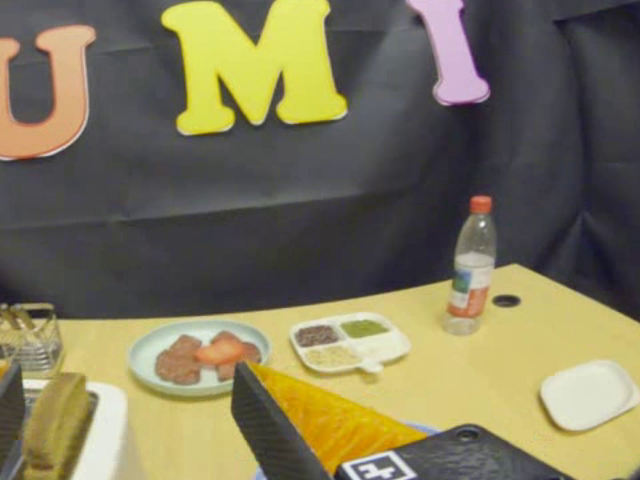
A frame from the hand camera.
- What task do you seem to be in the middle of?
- I seem to be preparing or serving food at a table, though the exact step isn't clear.
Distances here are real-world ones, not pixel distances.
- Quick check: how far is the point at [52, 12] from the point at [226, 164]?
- 52.4 centimetres
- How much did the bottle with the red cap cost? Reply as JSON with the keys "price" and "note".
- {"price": null, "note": "I can't tell the bottle's price from the photo."}
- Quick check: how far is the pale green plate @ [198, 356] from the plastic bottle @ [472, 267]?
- 42.0 centimetres
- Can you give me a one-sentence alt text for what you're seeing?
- A robot's gripper over a light wooden table set with plates of food, a divided tray and a bottle, in front of a black backdrop with colourful letters.
